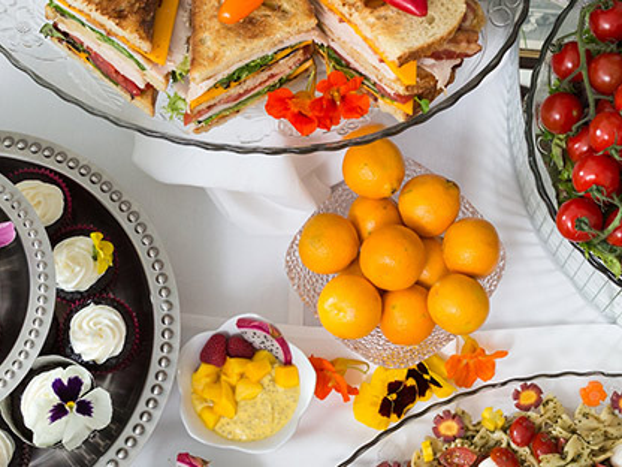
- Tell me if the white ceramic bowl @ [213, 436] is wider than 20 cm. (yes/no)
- No
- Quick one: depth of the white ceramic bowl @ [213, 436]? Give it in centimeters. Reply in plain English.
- That's 93.0 cm.
